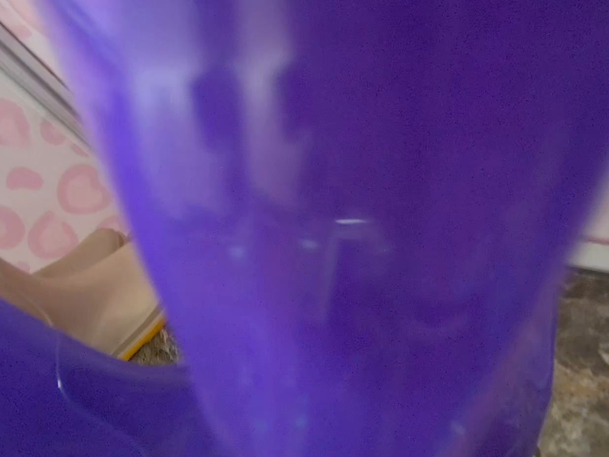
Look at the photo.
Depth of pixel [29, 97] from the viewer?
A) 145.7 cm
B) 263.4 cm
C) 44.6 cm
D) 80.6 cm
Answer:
C)
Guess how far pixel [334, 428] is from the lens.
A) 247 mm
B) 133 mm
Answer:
B)
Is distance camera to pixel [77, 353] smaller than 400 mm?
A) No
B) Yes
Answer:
B)
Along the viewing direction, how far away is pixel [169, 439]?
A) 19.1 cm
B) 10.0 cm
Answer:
A)
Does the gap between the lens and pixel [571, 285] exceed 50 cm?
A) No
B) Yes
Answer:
A)
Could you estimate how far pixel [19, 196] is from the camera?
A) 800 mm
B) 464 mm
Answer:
B)
